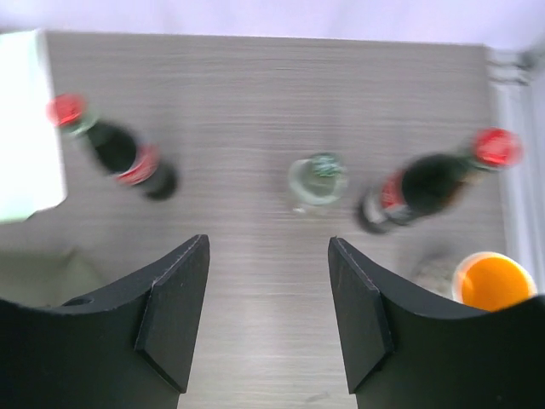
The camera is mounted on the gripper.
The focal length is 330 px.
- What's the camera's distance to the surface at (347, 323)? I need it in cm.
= 11
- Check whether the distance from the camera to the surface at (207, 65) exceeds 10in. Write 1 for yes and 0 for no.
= 1
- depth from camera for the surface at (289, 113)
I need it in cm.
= 53
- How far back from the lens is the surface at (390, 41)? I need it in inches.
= 22
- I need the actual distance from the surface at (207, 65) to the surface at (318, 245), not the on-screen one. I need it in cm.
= 34
